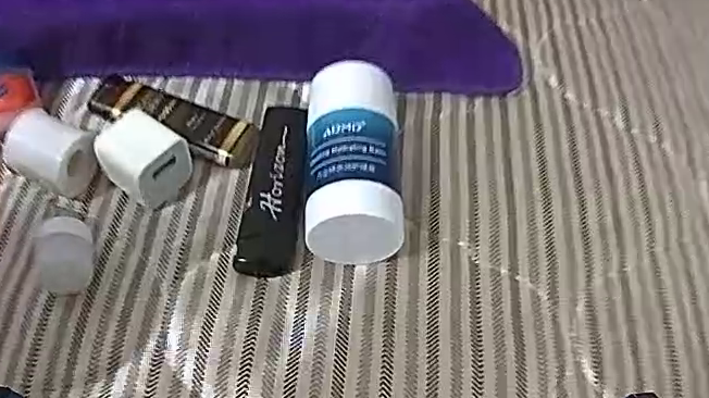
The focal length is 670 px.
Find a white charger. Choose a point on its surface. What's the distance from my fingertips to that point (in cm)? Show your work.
Where the fingertips would meet: at (326, 385), depth ~ 12.9 cm
White charger: at (140, 151), depth ~ 25.5 cm
Ahead = object depth - fingertip depth = 25.5 - 12.9 = 12.6 cm
Right of the fingertips ~ -7.1 cm
Down from the fingertips ~ -5.6 cm
Total distance = sqrt(ahead**2 + right**2 + down**2) = sqrt(12.6**2 + (-7.1)**2 + (-5.6)**2) = 15.5 cm
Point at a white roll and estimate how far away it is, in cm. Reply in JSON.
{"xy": [44, 146], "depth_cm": 25.5}
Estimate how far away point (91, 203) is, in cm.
27.0
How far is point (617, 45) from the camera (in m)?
0.34
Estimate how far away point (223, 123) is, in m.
0.28
